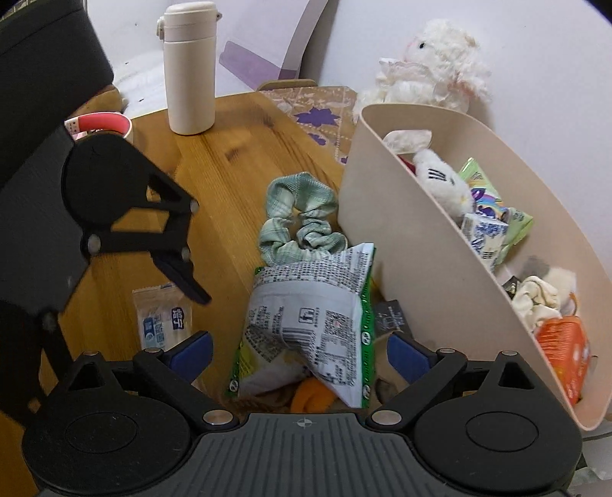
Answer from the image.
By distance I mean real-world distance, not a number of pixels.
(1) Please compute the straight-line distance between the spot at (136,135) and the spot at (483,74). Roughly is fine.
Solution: 458mm
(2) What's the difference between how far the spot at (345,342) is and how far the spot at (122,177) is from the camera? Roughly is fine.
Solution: 47mm
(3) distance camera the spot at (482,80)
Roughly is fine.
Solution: 231mm
